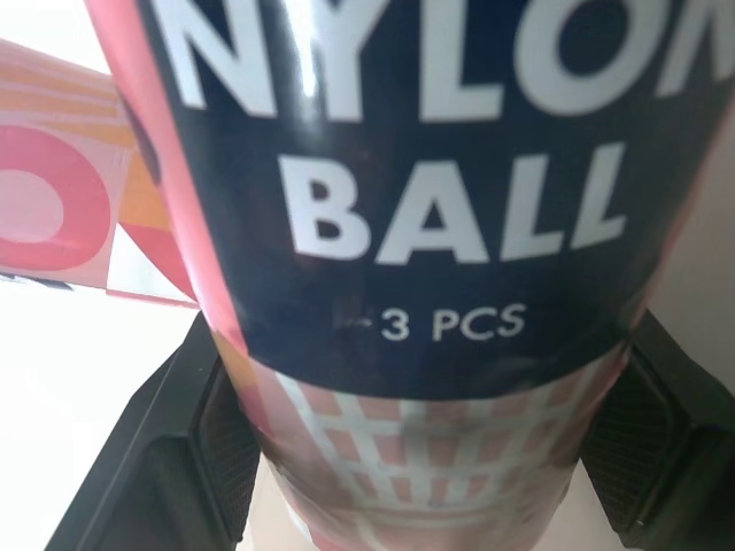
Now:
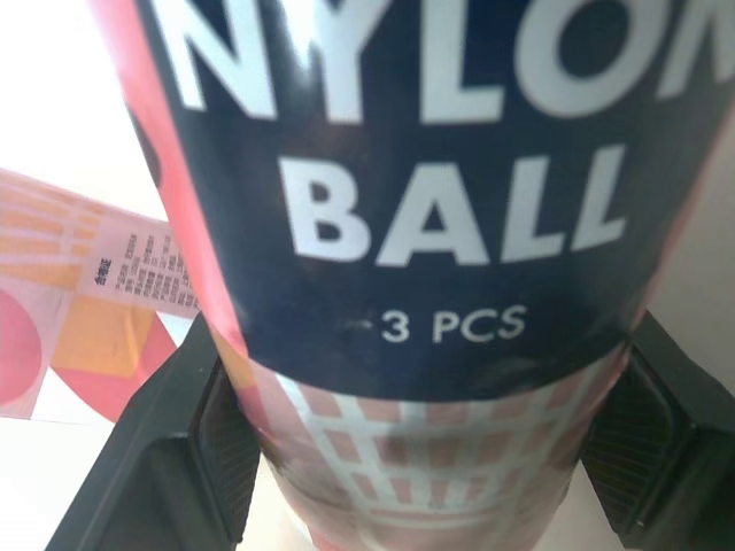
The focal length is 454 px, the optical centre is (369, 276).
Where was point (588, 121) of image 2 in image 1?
on the gripper
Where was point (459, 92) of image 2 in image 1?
moved
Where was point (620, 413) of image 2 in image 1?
on the gripper
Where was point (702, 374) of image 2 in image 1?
on the gripper
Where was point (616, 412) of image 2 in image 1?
on the gripper
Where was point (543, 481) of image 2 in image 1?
on the gripper
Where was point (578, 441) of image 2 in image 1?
on the gripper
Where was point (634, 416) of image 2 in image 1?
on the gripper
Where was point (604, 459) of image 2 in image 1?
on the gripper
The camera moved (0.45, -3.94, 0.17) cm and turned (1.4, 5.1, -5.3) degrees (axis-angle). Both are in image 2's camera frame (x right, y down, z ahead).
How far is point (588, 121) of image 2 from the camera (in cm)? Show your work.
In image 1: it moves with the camera, so can't triangulate
Depth ≈ 3.9 cm
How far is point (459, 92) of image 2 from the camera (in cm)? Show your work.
In image 1: it moved, so can't triangulate
Depth ≈ 3.7 cm
